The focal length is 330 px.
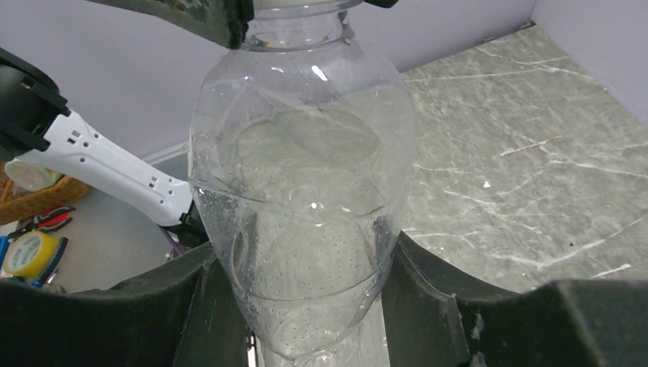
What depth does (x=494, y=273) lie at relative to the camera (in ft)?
1.58

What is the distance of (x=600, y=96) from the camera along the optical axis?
0.58 meters

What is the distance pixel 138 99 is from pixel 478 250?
2.320 feet

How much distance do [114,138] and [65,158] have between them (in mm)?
430

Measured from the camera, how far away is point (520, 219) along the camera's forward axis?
1.680ft

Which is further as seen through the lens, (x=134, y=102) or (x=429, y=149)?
(x=134, y=102)

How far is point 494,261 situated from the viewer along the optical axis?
1.610 feet

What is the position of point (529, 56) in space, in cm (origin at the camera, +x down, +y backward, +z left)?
(-25.7, -67.1, -40.7)

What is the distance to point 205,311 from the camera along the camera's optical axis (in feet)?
0.28

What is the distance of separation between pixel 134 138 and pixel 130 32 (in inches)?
10.48

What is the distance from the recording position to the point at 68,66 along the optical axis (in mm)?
599

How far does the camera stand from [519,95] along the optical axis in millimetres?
628

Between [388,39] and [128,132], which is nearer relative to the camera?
[388,39]

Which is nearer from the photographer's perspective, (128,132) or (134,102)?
(134,102)

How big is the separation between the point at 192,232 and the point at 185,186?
0.07 metres

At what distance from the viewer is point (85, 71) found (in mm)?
614

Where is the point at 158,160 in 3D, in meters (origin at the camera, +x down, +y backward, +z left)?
(-0.050, -0.790, 0.411)
